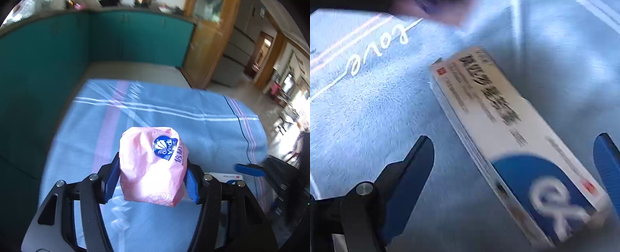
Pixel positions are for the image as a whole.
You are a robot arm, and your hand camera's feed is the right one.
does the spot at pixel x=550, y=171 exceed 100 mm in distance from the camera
Yes.
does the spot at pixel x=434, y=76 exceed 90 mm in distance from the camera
Yes.
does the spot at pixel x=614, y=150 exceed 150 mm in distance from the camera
No.
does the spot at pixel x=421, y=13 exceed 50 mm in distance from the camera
Yes.
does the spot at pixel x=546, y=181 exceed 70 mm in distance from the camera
Yes.
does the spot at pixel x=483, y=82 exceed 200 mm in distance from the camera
No.
